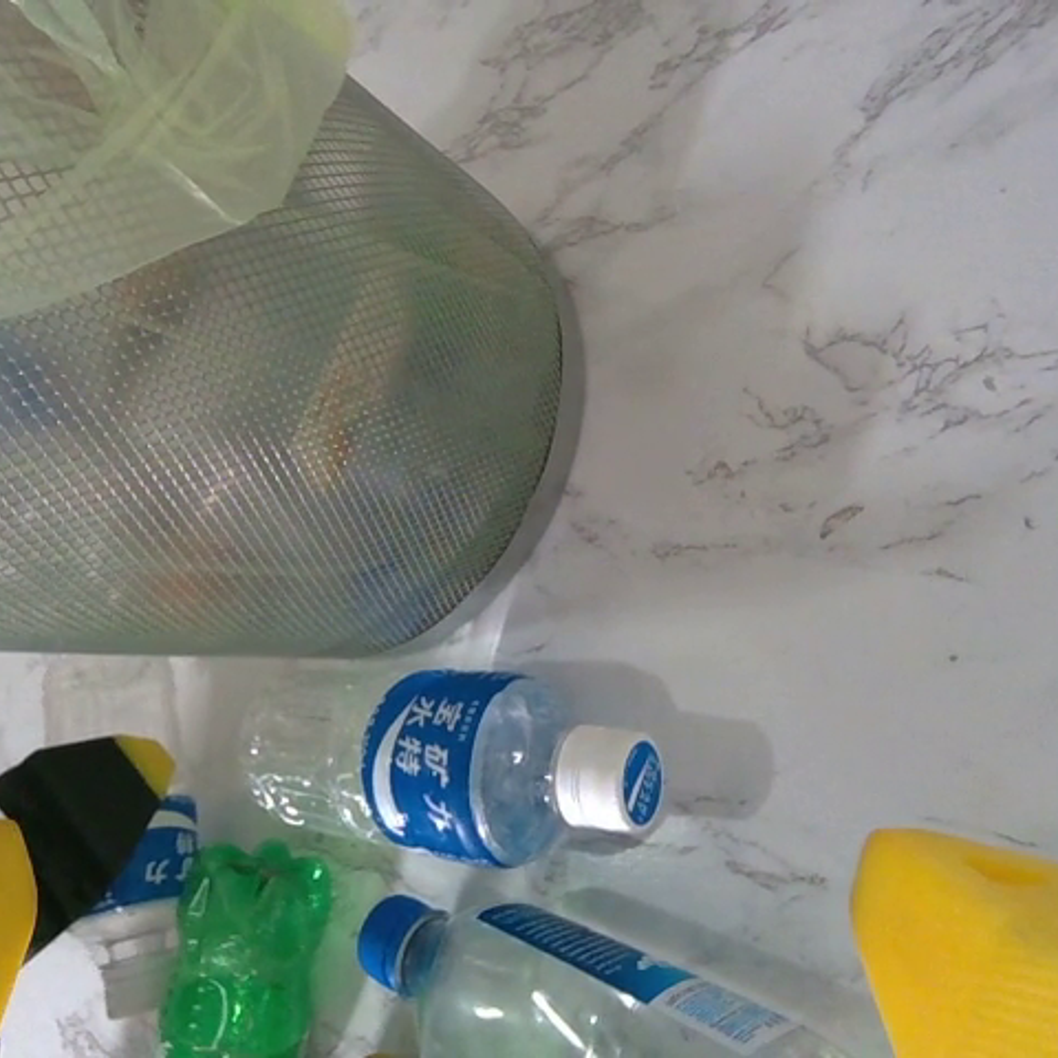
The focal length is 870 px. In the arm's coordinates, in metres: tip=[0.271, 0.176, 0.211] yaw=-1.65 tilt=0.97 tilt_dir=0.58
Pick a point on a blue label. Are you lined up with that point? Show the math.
Blue label: at (417, 754)
Going straight down, the gripper lands at: (932, 820)
Error right in the picture ≈ -0.129 m
Error up in the picture ≈ 0.019 m
Picture right, in the arm's axes = (cos(yaw), sin(yaw)) = (cos(-1.65), sin(-1.65)) = (-0.079, -0.997)
Picture up, in the arm's axes = (-sin(yaw), cos(yaw)) = (0.997, -0.079)
Move = error right · picture right + error up · picture up = -0.129 · (-0.079, -0.997) + 0.019 · (0.997, -0.079) = (0.029, 0.127) m
New position = tip + move = (0.271, 0.176) + (0.029, 0.127) = (0.300, 0.303) m
Length of the move = √(0.029² + 0.127²) = 0.130 m
Lined up (within 0.02 m)? 0.130 ≥ 0.02, so no
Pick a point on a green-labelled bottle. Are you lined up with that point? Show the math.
Green-labelled bottle: at (254, 909)
Going straight down, the gripper lands at: (932, 820)
Error right in the picture ≈ -0.235 m
Error up in the picture ≈ -0.038 m
Picture right, in the arm's axes = (cos(yaw), sin(yaw)) = (cos(-1.65), sin(-1.65)) = (-0.079, -0.997)
Picture up, in the arm's axes = (-sin(yaw), cos(yaw)) = (0.997, -0.079)
Move = error right · picture right + error up · picture up = -0.235 · (-0.079, -0.997) + (-0.038) · (0.997, -0.079) = (-0.019, 0.237) m
New position = tip + move = (0.271, 0.176) + (-0.019, 0.237) = (0.252, 0.413) m
Length of the move = √((-0.019)² + 0.237²) = 0.238 m
Lined up (within 0.02 m)? 0.238 ≥ 0.02, so no
